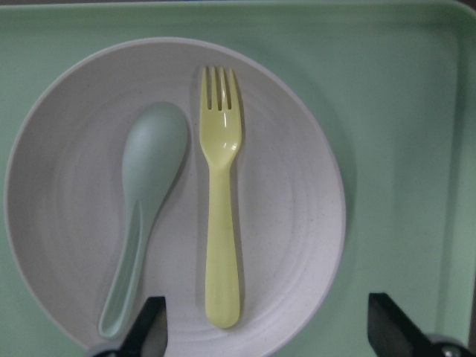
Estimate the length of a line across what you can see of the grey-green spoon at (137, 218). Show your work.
Actual size: about 15.6 cm
Endpoints: (108, 337), (167, 103)
Apparent size = sqrt((167 - 108)^2 + (337 - 103)^2) = 241 px
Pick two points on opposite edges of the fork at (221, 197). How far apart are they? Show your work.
Actual size: about 16.4 cm
Endpoints: (221, 67), (221, 328)
Apparent size = 328 - 67 = 261 px
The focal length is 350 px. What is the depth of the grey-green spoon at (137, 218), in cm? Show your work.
Depth = focal length * actual size / apparent size = 350 * 15.6 / 241 = 22.7 cm
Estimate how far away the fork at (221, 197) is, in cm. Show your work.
Depth = focal length * actual size / apparent size = 350 * 16.4 / 261 = 22.0 cm
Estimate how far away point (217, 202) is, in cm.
21.1
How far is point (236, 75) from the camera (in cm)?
19.9
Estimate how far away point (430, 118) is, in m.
0.21
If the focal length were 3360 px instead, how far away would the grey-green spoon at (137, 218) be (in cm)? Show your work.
Depth = focal length * actual size / apparent size = 3360 * 15.6 / 241 = 217.5 cm
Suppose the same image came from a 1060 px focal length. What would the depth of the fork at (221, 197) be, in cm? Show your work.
Depth = focal length * actual size / apparent size = 1060 * 16.4 / 261 = 66.6 cm
